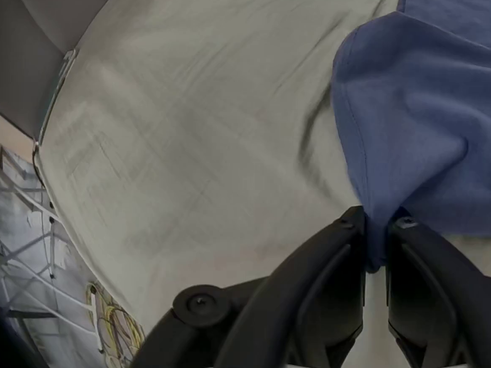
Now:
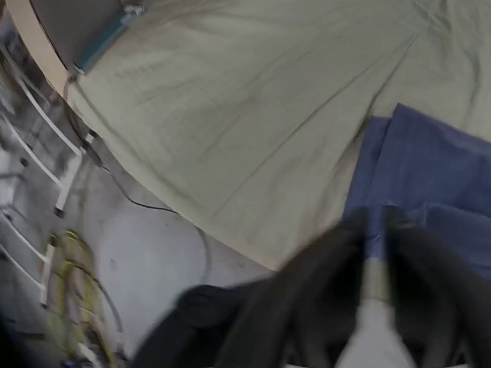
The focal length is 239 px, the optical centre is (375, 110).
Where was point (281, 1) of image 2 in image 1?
out of view
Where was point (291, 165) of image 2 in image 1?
[192, 266]
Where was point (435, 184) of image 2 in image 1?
hidden
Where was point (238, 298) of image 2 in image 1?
on the gripper
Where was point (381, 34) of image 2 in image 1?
out of view
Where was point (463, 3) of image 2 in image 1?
out of view
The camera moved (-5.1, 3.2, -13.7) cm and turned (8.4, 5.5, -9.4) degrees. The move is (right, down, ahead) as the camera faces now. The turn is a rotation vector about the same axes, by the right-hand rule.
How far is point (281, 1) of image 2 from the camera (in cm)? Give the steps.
Match in image 1: out of view, so can't triangulate
Estimated depth ≈ 34.2 cm
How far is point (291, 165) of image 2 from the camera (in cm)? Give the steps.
Match in image 1: (192, 266)
Lens distortion: too large to triangulate
Estimated depth ≈ 20.4 cm
